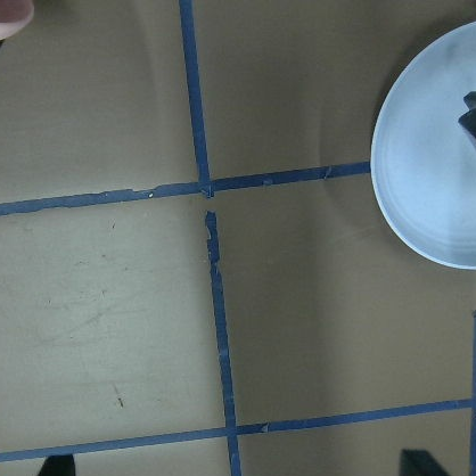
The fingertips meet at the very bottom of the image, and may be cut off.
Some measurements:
Input: How would you describe where the plate seen at x=440, y=171 is, relative to the fingers, on all three gripper axes?
A. 20 centimeters to the right; 11 centimeters up; 31 centimeters forward
B. 20 centimeters to the left; 11 centimeters down; 31 centimeters forward
C. 20 centimeters to the left; 11 centimeters up; 31 centimeters forward
D. 20 centimeters to the right; 11 centimeters down; 31 centimeters forward
Output: A. 20 centimeters to the right; 11 centimeters up; 31 centimeters forward
